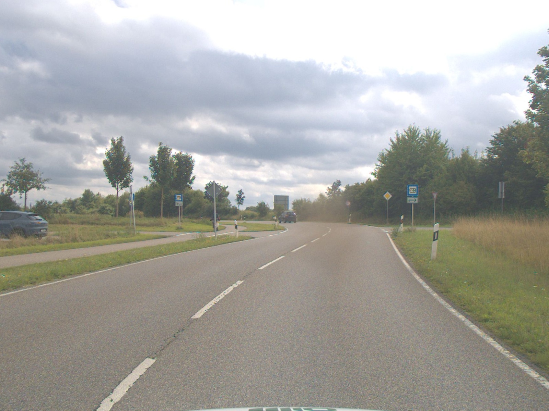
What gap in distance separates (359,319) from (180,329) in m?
2.45

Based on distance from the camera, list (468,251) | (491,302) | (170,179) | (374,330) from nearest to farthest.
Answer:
1. (374,330)
2. (491,302)
3. (468,251)
4. (170,179)

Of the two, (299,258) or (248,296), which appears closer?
(248,296)

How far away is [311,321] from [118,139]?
46870 millimetres

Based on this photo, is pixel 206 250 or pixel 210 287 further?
pixel 206 250

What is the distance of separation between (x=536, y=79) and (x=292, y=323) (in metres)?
13.4

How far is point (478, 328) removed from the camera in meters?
7.23

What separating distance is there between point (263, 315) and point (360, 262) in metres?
7.52

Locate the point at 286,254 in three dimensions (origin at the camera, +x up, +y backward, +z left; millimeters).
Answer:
(-1504, -17916, -385)

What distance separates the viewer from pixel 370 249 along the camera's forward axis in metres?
19.8

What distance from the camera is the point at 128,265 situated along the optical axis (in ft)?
46.2

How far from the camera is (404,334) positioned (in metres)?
6.80

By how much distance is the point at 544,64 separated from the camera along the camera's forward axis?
56.5 ft

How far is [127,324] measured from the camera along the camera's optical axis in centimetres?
696

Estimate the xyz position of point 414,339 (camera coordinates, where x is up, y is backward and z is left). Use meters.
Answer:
(-1.49, -6.50, -1.63)

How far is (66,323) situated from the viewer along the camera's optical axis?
6.98 m

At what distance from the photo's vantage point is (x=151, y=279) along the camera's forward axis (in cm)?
1136

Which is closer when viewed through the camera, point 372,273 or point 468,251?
point 372,273

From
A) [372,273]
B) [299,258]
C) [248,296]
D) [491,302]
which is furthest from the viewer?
[299,258]

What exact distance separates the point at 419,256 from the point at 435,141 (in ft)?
142

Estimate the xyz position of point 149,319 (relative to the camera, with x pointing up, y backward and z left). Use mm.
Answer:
(-1433, -7303, 1654)

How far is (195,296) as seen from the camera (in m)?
9.24

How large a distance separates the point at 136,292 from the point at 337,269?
18.3 feet
